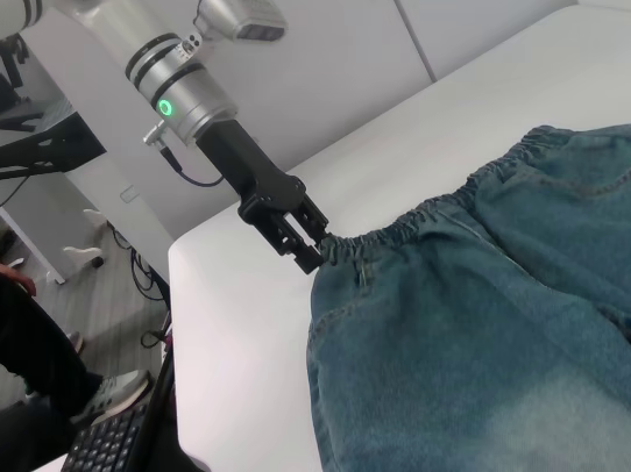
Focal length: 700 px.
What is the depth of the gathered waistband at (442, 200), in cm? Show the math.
Actual size ≈ 23.6 cm
Edges: (327, 261), (573, 131)
Apparent size = √((573 - 327)² + (261 - 131)²) = 278 px
Depth = focal length × actual size / apparent size = 700 × 23.6 / 278 = 59.4 cm
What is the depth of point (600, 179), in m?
0.534
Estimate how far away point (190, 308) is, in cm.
70.7
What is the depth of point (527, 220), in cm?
53.3
